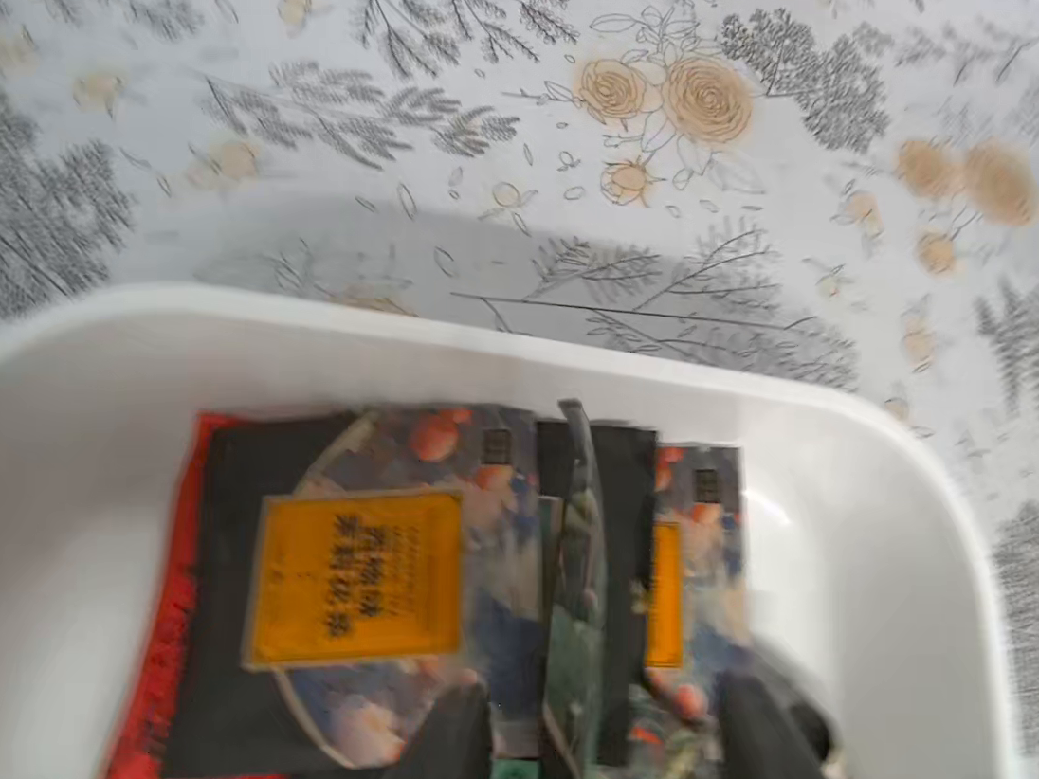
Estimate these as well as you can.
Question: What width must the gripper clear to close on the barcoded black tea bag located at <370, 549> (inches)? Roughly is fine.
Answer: 3 inches.

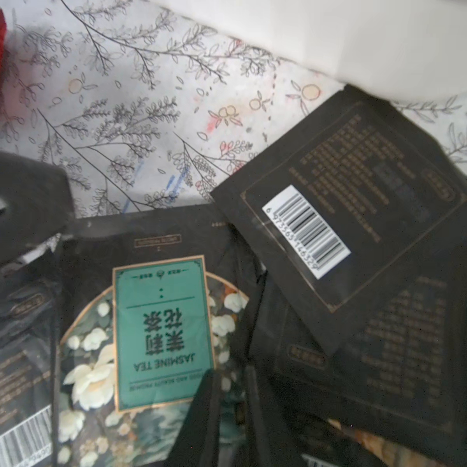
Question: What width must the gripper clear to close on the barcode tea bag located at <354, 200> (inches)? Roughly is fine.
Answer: 3 inches.

